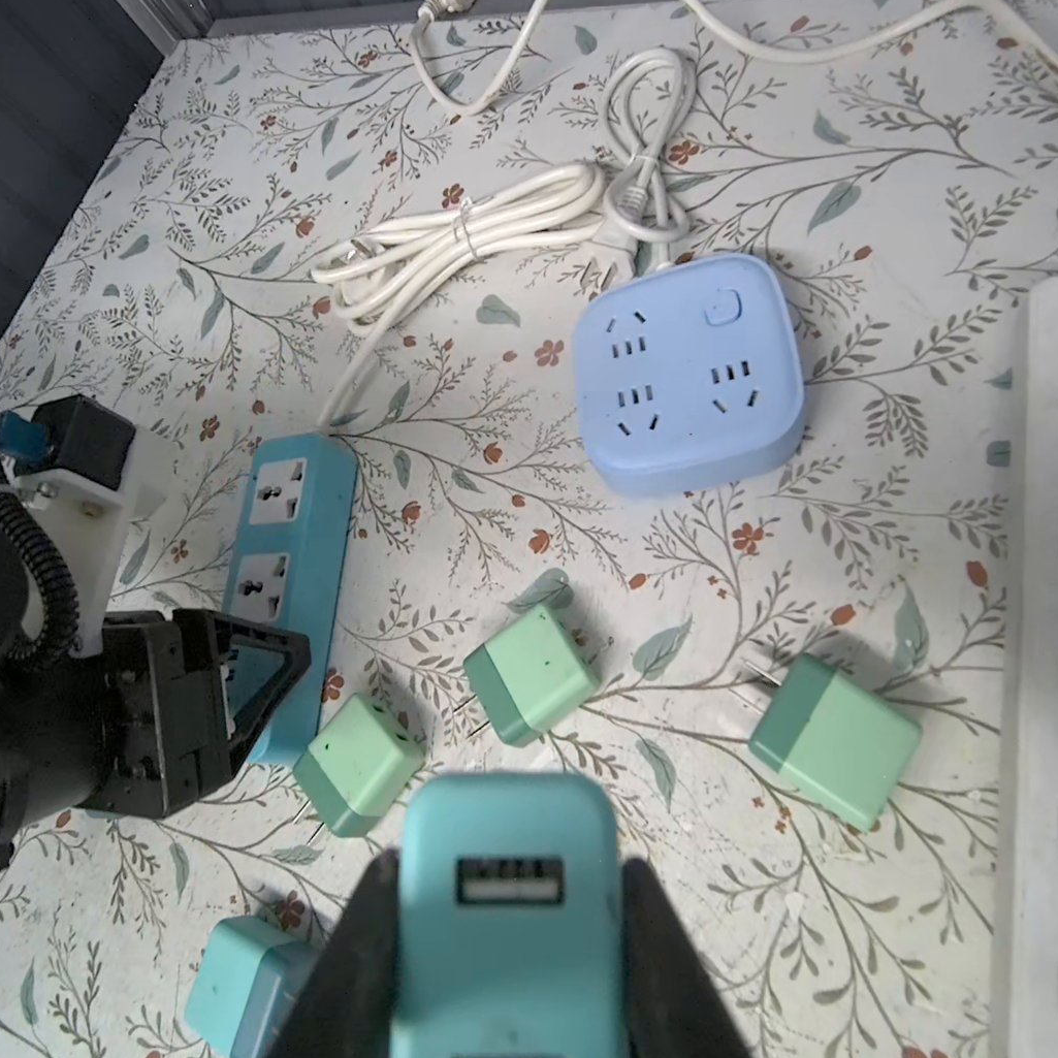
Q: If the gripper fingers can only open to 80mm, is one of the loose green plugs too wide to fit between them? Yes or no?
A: no
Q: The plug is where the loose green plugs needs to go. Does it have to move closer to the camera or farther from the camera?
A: closer
